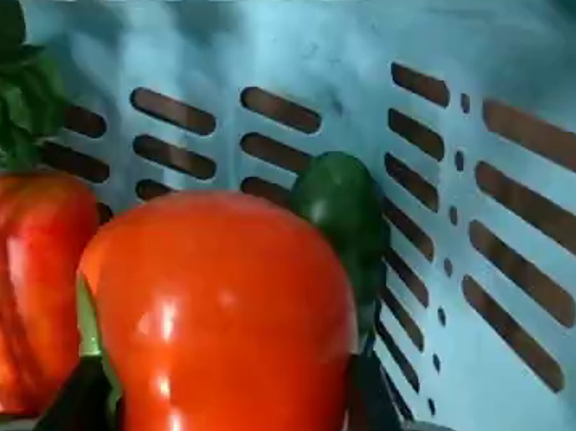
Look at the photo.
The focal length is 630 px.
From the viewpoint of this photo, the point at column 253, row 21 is 9 inches away.
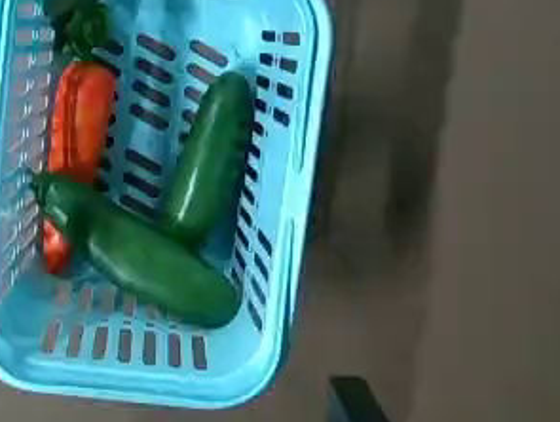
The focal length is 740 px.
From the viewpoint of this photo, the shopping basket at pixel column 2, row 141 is 16 inches away.
